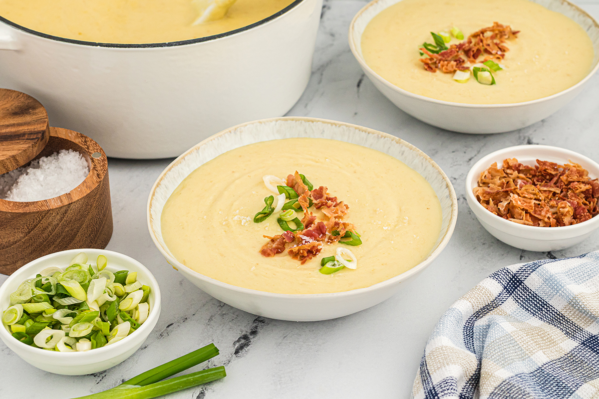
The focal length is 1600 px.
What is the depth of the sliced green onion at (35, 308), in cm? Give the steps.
Edge pixels: (23, 308), (52, 306)
Actual size ≈ 2.0 cm
Apparent size = √((52 - 23)² + (308 - 306)²) = 29 px
Distance = focal length × actual size / apparent size = 1600 × 2.0 / 29 = 110.3 cm
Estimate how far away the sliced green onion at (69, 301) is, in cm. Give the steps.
Edge pixels: (54, 300), (82, 300)
Actual size ≈ 1.9 cm
Apparent size = 82 - 54 = 28 px
Distance = focal length × actual size / apparent size = 1600 × 1.9 / 28 = 108.6 cm
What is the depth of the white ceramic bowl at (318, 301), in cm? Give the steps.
Edge pixels: (148, 194), (447, 243)
Actual size ≈ 21.8 cm
Apparent size = √((447 - 148)² + (243 - 194)²) = 303 px
Distance = focal length × actual size / apparent size = 1600 × 21.8 / 303 = 115.1 cm
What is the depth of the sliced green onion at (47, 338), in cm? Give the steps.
Edge pixels: (34, 337), (60, 339)
Actual size ≈ 1.8 cm
Apparent size = √((60 - 34)² + (339 - 337)²) = 26 px
Distance = focal length × actual size / apparent size = 1600 × 1.8 / 26 = 110.8 cm
